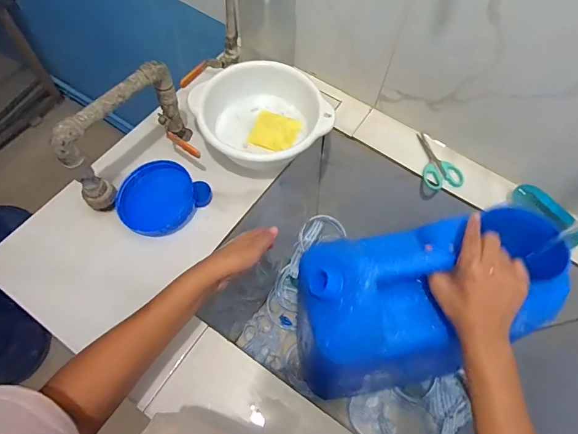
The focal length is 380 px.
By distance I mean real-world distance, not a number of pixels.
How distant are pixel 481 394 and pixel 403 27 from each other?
50.9cm

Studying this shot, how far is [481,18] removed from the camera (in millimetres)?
497

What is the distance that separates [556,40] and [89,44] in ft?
5.25

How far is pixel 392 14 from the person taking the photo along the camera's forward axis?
0.57 metres

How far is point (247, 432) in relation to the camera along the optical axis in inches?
18.87

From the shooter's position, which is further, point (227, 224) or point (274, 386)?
point (227, 224)

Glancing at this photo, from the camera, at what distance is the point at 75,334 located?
0.51 m

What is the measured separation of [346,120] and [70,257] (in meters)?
0.51

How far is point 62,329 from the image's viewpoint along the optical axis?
1.653 feet

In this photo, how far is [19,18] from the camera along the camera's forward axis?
151.8 cm

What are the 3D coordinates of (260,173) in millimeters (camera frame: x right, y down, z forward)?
(-49, -75, 643)

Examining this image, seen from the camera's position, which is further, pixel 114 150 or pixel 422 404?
pixel 422 404

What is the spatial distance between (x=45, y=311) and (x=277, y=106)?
1.600ft

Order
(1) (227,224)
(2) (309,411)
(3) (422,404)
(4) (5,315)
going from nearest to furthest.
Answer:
(2) (309,411) → (1) (227,224) → (3) (422,404) → (4) (5,315)

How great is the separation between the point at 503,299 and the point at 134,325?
402 millimetres

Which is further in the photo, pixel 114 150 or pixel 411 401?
pixel 411 401

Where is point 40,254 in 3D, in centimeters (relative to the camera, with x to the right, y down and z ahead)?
(-36.2, 5.5, 55.1)

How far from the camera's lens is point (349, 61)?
27.03 inches

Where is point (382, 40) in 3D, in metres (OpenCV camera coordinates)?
(0.153, -0.289, 0.613)

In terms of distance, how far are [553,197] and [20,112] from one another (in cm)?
200.6

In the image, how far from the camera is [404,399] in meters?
0.87

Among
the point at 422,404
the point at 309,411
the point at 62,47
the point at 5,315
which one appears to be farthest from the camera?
the point at 62,47

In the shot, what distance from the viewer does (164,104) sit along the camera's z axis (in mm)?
584
